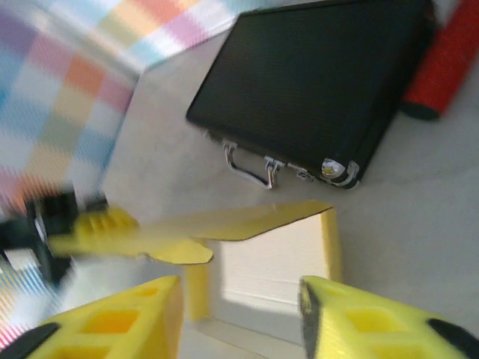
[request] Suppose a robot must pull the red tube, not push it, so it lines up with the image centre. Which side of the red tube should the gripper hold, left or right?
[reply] left
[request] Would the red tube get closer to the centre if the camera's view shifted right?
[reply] yes
